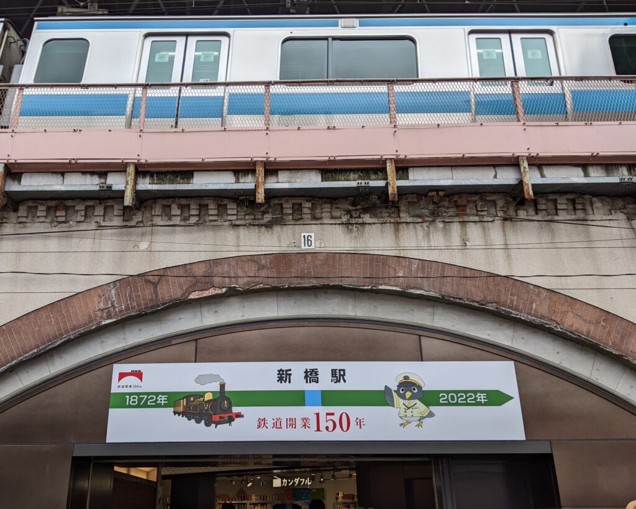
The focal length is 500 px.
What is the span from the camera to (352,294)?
7.82 meters

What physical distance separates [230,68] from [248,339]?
186 inches

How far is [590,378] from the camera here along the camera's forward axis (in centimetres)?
740

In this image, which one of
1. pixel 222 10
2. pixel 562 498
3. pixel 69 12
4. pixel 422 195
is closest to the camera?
pixel 562 498

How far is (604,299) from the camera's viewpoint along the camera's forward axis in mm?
7555

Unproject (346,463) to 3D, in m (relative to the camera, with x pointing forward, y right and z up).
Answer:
(8.58, 0.49, -3.55)

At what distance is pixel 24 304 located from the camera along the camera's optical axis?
7.57m

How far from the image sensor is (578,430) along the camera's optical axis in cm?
715

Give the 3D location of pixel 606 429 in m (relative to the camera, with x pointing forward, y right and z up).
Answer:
(7.16, 4.09, -2.49)

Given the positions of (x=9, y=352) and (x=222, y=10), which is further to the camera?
(x=222, y=10)

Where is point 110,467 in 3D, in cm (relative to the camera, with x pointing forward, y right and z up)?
(775, -318, -327)

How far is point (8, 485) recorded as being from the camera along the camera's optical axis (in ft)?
22.7

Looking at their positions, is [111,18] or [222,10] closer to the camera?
[111,18]

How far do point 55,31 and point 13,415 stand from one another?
6629mm

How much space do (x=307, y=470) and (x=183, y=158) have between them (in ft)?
20.0

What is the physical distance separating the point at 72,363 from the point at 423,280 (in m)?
5.40

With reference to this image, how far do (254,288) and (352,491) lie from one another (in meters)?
4.87

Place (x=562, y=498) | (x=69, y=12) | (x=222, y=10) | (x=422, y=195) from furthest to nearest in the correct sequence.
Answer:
(x=222, y=10) > (x=69, y=12) > (x=422, y=195) > (x=562, y=498)

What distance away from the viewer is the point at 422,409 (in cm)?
717

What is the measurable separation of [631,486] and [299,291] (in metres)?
5.30

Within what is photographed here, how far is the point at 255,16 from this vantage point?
8930 millimetres

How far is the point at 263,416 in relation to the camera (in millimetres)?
7129

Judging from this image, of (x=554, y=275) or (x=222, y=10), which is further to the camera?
(x=222, y=10)
